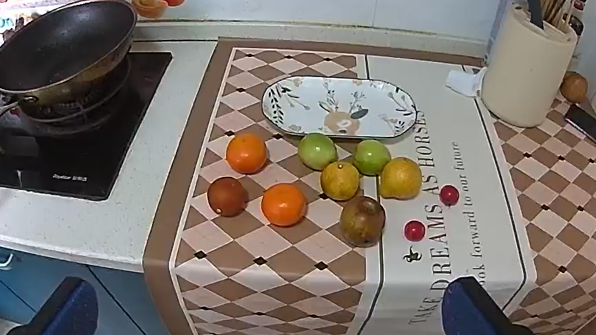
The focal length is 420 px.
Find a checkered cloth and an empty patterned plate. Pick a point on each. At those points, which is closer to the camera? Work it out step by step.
Checkered cloth: pixel (265, 280), depth ≈ 55.0 cm
Empty patterned plate: pixel (340, 109), depth ≈ 75.2 cm
Compare the depths: 55.0 < 75.2
Closer: checkered cloth
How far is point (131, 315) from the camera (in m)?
0.776
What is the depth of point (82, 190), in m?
0.641
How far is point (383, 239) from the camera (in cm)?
57.5
